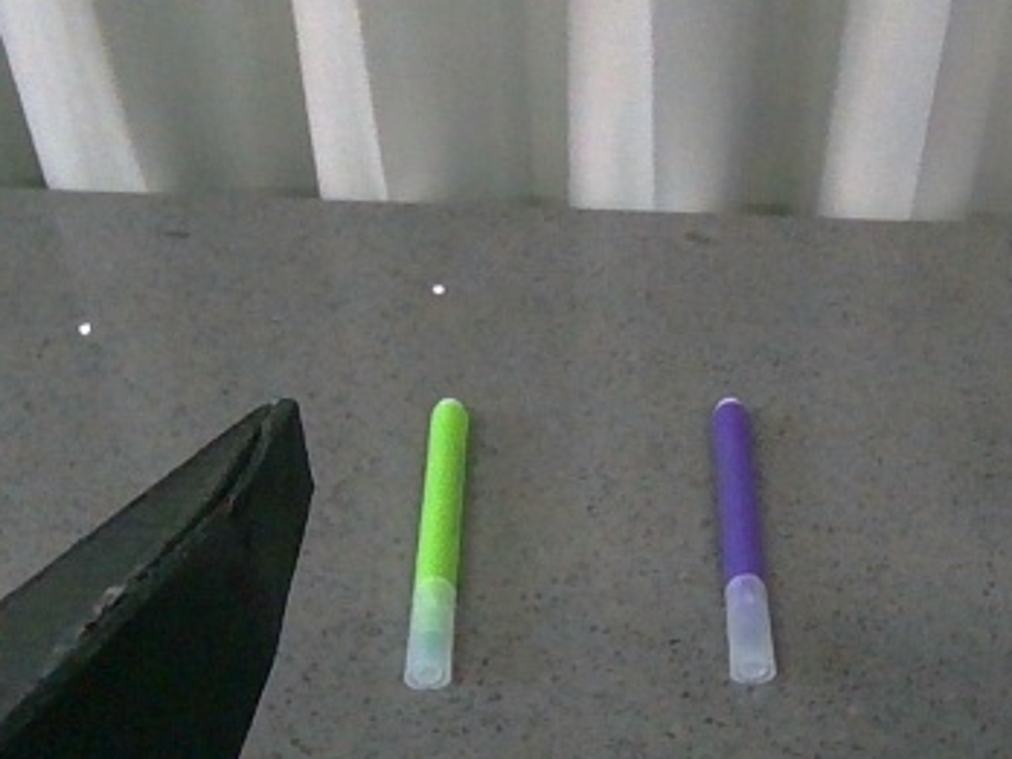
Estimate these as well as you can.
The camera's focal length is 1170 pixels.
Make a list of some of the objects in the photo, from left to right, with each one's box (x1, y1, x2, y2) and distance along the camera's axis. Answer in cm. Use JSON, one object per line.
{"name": "green marker", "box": [404, 398, 468, 689], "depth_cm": 39.7}
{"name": "purple marker", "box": [712, 398, 776, 683], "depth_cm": 41.8}

